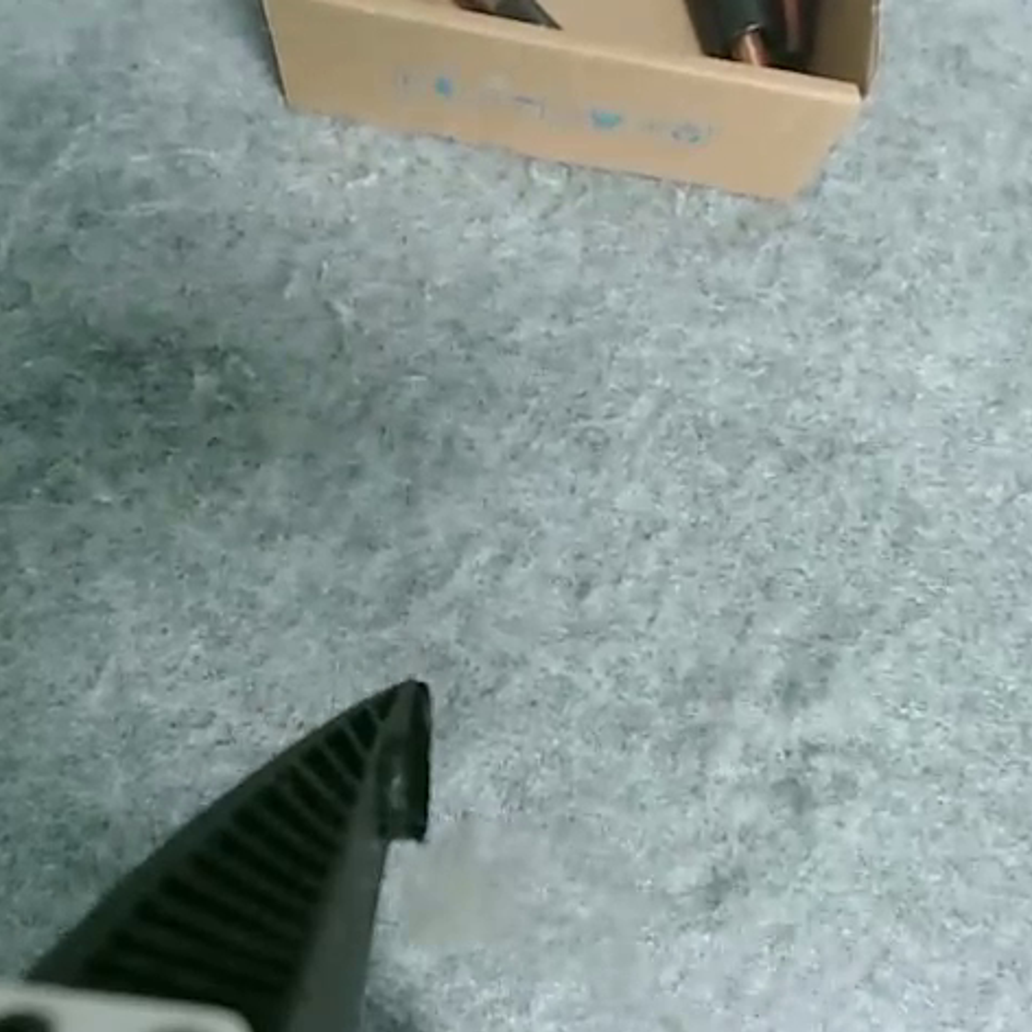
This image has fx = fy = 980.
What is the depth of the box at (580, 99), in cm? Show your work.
Real size ≈ 15.6 cm
Edge pixels: (287, 99), (862, 99)
Size in pixels = 862 - 287 = 575 px
Depth = focal length × real size / size in pixels = 980 × 15.6 / 575 = 26.6 cm
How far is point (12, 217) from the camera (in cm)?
27.3
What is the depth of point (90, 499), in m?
0.26
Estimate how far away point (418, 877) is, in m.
0.25
